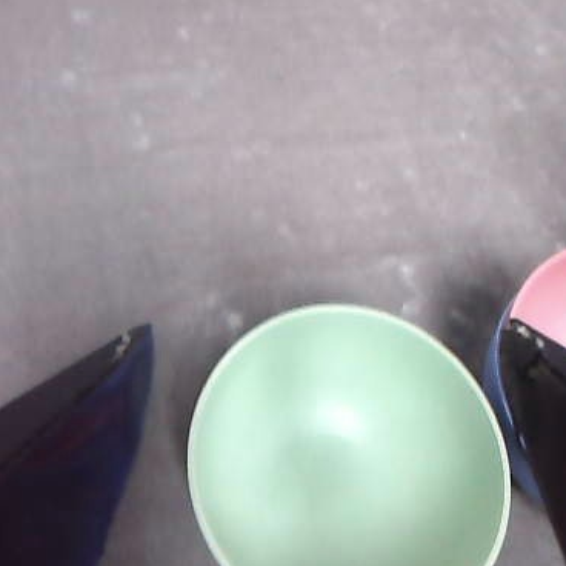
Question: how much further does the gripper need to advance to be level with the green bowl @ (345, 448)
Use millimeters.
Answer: 200

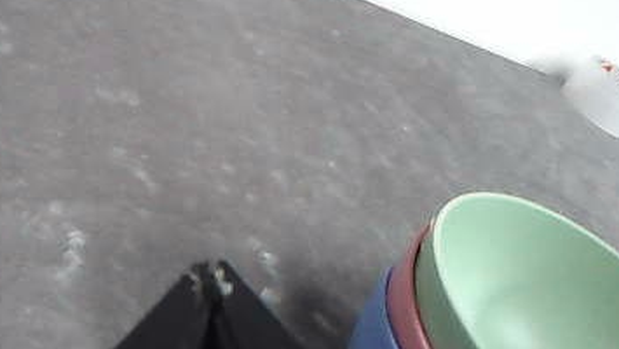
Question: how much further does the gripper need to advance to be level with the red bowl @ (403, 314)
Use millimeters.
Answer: 174

